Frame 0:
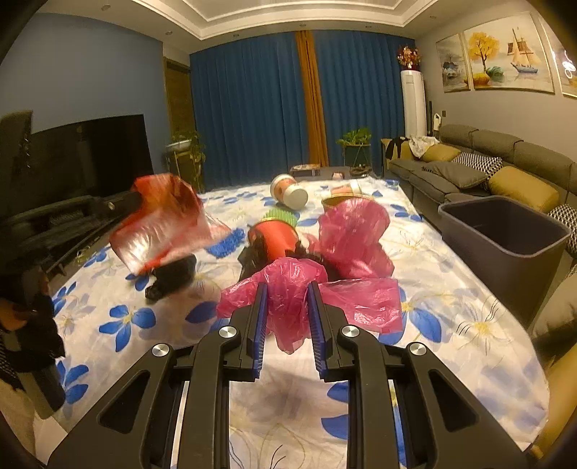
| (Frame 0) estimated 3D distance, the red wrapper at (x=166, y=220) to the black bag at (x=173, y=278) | 15.0 cm. |
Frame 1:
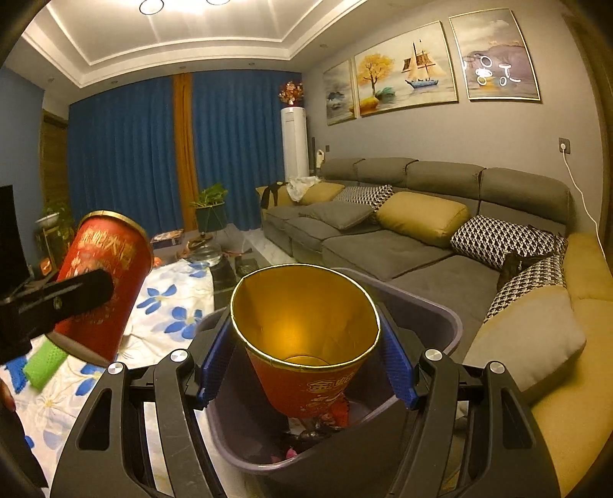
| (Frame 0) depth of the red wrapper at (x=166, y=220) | 17.5 cm. |
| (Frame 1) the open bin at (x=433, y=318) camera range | 20.4 cm. |
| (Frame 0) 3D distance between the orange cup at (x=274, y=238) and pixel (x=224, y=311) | 15.9 cm. |
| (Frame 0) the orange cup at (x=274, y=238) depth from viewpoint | 27.8 cm. |
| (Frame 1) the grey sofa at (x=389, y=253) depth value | 121.4 cm. |
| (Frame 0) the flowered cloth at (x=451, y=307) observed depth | 19.4 cm. |
